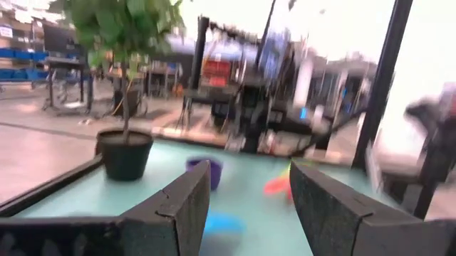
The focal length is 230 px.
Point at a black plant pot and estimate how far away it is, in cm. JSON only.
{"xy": [125, 156], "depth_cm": 47.5}
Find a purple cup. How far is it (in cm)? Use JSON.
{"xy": [216, 163], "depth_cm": 54.8}
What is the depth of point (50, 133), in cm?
322.0
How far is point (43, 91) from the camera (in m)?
5.09
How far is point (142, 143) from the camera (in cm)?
48.8
